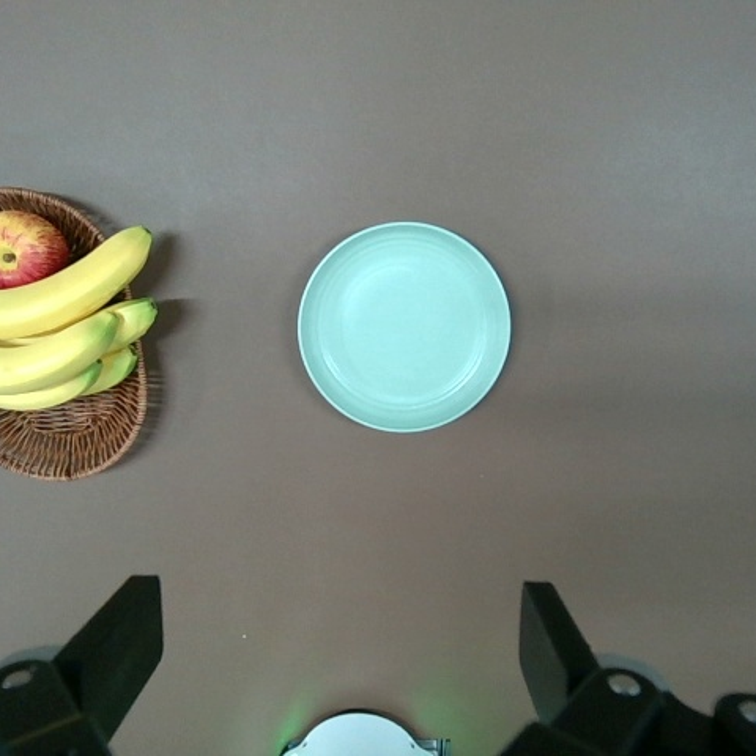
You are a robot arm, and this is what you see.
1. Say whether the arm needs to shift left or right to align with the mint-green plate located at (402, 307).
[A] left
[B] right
[B]
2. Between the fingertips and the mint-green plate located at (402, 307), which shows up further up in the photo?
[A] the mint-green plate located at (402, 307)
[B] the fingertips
[A]
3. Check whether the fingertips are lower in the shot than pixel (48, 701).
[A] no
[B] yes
[A]
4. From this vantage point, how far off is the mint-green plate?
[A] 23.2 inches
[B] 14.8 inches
[A]
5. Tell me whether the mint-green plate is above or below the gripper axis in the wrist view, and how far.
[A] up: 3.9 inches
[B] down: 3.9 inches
[A]
